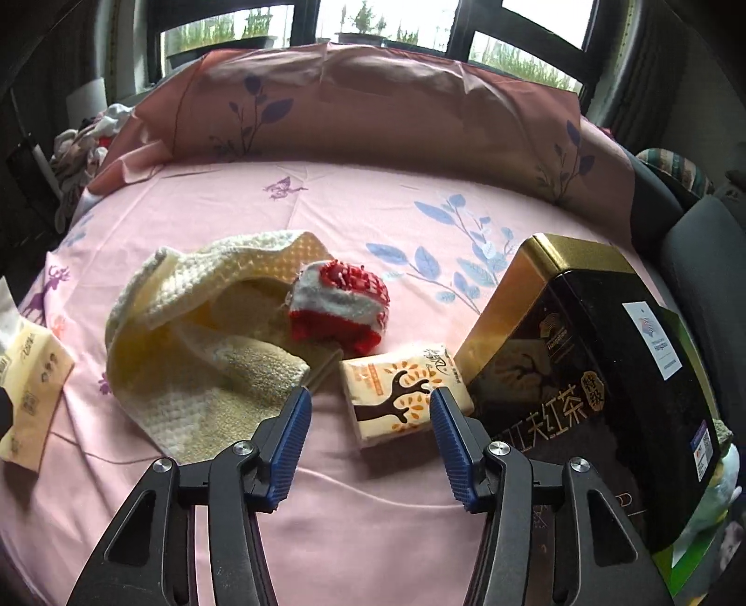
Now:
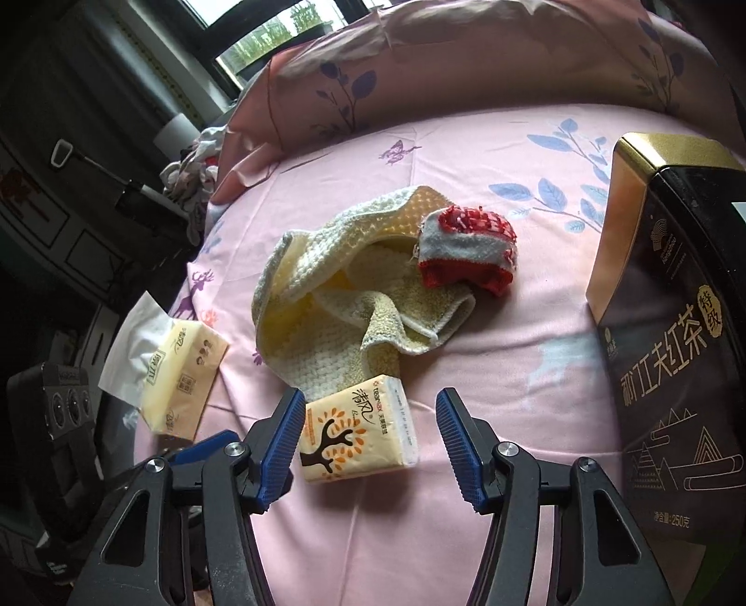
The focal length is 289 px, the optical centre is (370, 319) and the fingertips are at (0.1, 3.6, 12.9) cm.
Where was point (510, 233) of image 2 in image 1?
[386, 297]
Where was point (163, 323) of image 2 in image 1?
[13, 320]
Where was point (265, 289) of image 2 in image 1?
[125, 308]
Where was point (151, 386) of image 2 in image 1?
out of view
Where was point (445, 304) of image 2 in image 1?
[312, 358]
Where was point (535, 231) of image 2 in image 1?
[405, 297]
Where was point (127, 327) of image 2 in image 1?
out of view
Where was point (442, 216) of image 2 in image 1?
[324, 269]
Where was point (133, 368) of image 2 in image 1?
out of view
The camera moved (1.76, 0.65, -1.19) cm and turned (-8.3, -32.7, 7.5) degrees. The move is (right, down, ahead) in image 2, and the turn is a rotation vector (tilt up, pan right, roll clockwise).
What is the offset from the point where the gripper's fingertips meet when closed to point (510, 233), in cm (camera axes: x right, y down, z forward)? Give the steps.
Match in image 1: (386, 297)
Lens distortion: too large to triangulate
Depth ≈ 16.7 cm
Right of the camera ≈ 9.2 cm
Down from the camera ≈ -5.6 cm
Offset = (right, down, depth) − fingertips = (9.2, -5.6, 16.7) − (0.1, 3.6, 12.9) = (9.1, -9.2, 3.8) cm
Between the fingers? no
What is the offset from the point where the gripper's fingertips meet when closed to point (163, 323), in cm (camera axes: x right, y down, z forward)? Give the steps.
Match in image 1: (13, 320)
Lens distortion: too large to triangulate
Depth ≈ 25.7 cm
Right of the camera ≈ -22.7 cm
Down from the camera ≈ 0.4 cm
Offset = (right, down, depth) − fingertips = (-22.7, 0.4, 25.7) − (0.1, 3.6, 12.9) = (-22.8, -3.2, 12.8) cm
Between the fingers? no
